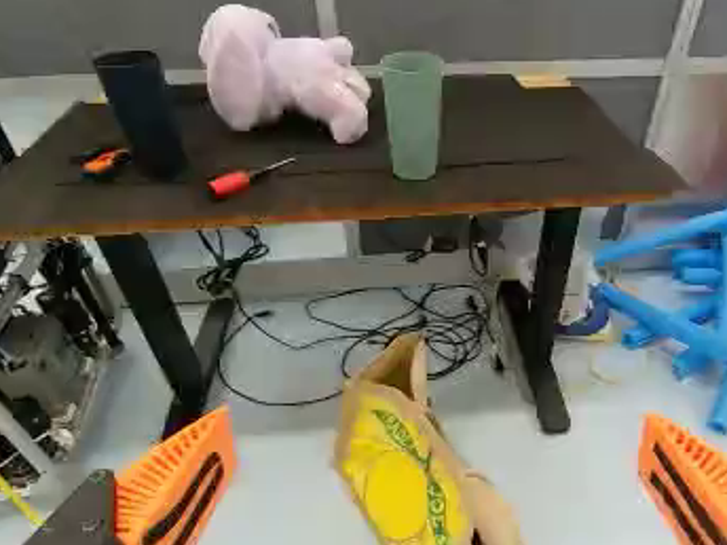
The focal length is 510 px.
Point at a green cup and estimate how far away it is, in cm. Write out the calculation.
Pixel: (411, 77)
Opposite edges: (387, 115), (440, 115)
Span in the image = 440 − 387 = 53 px
Real span ≈ 7.6 cm
Depth = focal length × real span ÷ span in the image = 510 × 7.6 ÷ 53 = 73.1 cm
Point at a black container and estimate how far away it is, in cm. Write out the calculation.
Pixel: (129, 72)
Opposite edges: (119, 123), (170, 102)
Span in the image = √((170 − 119)² + (123 − 102)²) = 55 px
Real span ≈ 7.7 cm
Depth = focal length × real span ÷ span in the image = 510 × 7.7 ÷ 55 = 71.4 cm
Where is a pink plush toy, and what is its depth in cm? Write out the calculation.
Pixel: (261, 72)
Opposite edges: (203, 63), (367, 83)
Span in the image = √((367 − 203)² + (83 − 63)²) = 165 px
Real span ≈ 26.3 cm
Depth = focal length × real span ÷ span in the image = 510 × 26.3 ÷ 165 = 81.3 cm
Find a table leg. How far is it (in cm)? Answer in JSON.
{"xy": [533, 311], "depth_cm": 124.5}
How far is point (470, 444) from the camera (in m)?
1.193
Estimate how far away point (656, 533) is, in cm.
103.6
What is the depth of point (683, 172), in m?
1.507
